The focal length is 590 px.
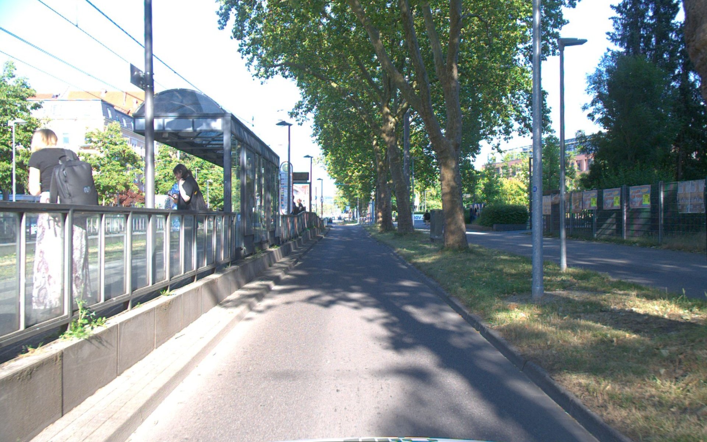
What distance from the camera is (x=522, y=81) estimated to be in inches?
1038

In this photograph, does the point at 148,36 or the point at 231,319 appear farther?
the point at 231,319

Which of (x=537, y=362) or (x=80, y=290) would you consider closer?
(x=80, y=290)

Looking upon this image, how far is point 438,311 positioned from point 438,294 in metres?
2.02

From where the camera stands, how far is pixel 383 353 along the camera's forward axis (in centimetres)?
647

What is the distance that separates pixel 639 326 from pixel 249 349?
4.23m

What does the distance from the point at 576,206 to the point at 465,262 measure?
42.5 ft

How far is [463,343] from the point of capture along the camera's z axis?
7017 mm

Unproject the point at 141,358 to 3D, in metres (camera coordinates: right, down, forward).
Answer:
(-2.03, 1.25, 5.55)

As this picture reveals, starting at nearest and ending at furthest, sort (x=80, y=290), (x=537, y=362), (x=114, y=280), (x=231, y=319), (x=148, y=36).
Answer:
(x=80, y=290) < (x=114, y=280) < (x=537, y=362) < (x=148, y=36) < (x=231, y=319)

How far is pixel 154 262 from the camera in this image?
6.37m

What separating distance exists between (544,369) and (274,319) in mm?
4023

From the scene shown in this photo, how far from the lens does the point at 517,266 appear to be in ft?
43.8

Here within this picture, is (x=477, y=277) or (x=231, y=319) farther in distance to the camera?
(x=477, y=277)

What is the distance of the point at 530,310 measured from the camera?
808 cm

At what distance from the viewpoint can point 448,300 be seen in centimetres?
1056

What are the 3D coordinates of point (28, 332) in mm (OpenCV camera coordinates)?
(-2119, 701, 3806)

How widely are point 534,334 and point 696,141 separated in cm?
2700

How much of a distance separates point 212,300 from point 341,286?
13.3ft

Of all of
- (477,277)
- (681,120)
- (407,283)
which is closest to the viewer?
(477,277)

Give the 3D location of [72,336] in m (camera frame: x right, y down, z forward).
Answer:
(-2.08, 0.82, 4.32)

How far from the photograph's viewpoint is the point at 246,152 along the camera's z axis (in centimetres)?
1266

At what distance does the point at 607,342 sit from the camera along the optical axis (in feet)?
19.5
